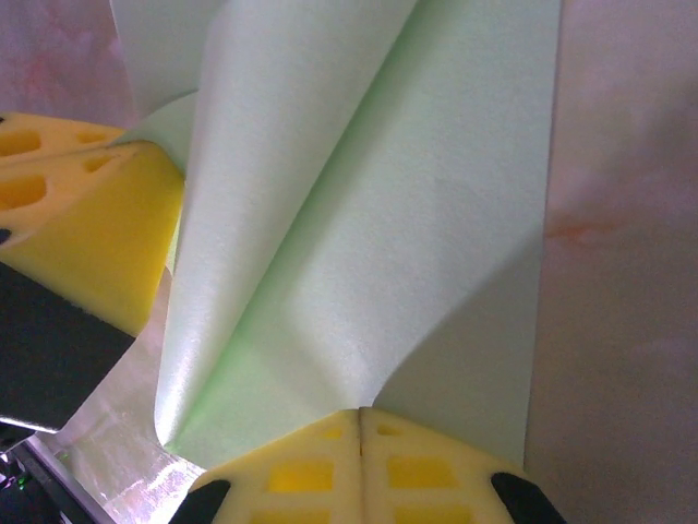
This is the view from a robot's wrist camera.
- At what distance from the camera does the spot at (50, 384) appear?
- 3.5 in.
- Determine the distance from the spot at (366, 50) to the spot at (48, 111).
- 5.3 in.
- Give the depth of the spot at (423, 268) relative to the camera.
- 2.9 in.
- what's the real distance the spot at (543, 364) to the spot at (64, 440)
- 13.1 in.
- Give the depth of the spot at (366, 50) relative to the camera.
- 2.5 in.
